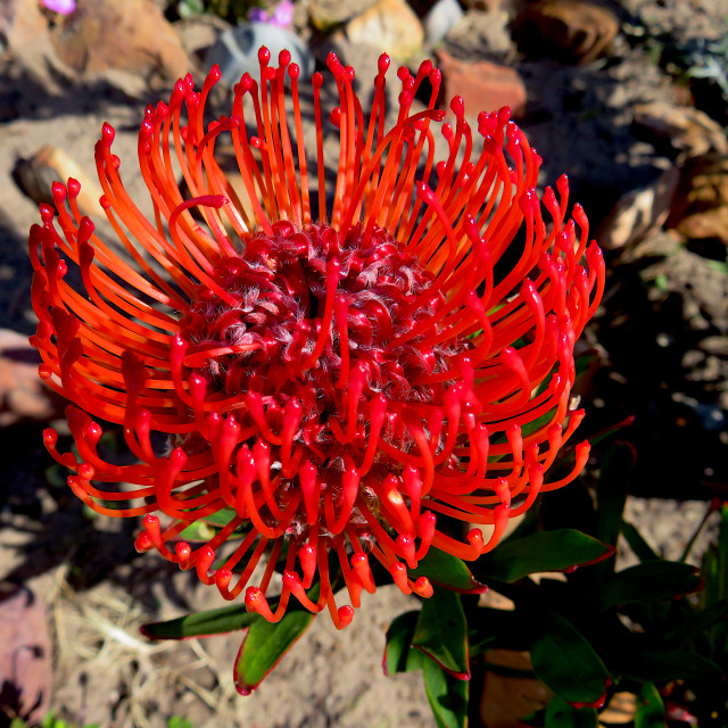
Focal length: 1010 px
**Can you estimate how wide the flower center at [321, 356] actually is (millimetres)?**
50 mm.

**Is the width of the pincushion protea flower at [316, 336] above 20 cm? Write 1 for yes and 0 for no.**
0

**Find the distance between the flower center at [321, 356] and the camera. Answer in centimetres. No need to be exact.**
18 cm.

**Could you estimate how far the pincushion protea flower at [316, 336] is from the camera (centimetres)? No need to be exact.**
18 cm.

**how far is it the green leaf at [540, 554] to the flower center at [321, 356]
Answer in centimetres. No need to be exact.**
6 cm.

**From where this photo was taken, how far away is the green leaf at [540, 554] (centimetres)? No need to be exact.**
19 cm.

